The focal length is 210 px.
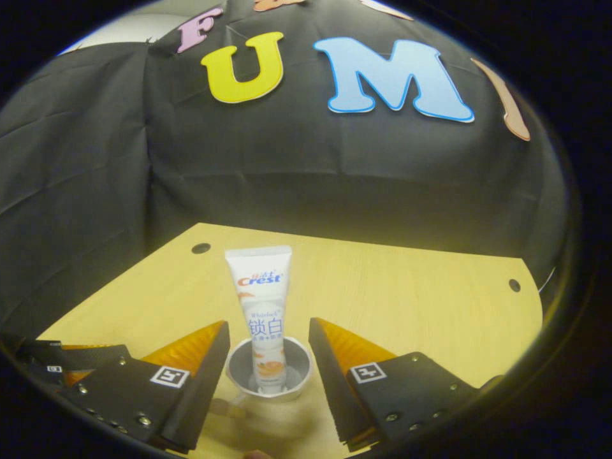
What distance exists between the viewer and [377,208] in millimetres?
488

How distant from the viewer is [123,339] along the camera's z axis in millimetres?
182

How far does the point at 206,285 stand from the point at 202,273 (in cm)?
4.6

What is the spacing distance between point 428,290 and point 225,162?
0.646 m

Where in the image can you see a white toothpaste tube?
(262, 299)

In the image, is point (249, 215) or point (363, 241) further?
point (249, 215)

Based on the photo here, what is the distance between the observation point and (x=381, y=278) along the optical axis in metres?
0.382

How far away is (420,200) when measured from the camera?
43.4 cm

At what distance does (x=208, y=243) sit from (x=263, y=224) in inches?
7.29

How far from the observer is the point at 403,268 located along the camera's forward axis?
409 millimetres

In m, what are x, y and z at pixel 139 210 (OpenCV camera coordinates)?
(-0.673, -0.096, 0.634)

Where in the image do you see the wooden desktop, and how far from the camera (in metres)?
(400, 293), 0.339 metres

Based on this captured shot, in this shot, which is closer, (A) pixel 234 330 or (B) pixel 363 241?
(A) pixel 234 330

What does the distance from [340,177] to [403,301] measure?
34.6cm

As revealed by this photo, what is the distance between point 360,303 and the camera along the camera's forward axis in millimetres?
325

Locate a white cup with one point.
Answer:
(298, 380)

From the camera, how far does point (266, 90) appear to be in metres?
0.443

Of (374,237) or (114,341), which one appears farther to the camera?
(374,237)

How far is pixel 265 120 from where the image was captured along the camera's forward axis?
48.3 centimetres

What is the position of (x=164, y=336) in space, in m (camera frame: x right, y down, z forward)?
(-0.208, 0.189, 0.218)
